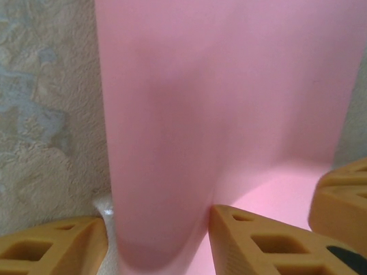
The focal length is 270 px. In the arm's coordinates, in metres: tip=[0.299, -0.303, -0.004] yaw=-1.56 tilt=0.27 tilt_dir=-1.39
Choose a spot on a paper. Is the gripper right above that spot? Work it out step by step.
Paper: pixel (225, 61)
Spot straight below the gripper: (149, 217)
Offset right in the image ~ 0.021 m
Offset up in the image ~ 0.054 m
Image right, in the arm's axes = (cos(yaw), sin(yaw)) = (cos(-1.56), sin(-1.56)) = (0.011, -1.000)
Image up, in the arm's axes = (-sin(yaw), cos(yaw)) = (1.000, 0.011)
Move = offset right * image right + offset up * image up = 0.021 * (0.011, -1.000) + 0.054 * (1.000, 0.011) = (0.054, -0.020) m
New position = tip + move = (0.299, -0.303) + (0.054, -0.020) = (0.353, -0.323) m
Length of the move = sqrt(0.054**2 + (-0.020)**2) = 0.058 m
Lined up (within 0.02 m)? 0.058 >= 0.02, so no
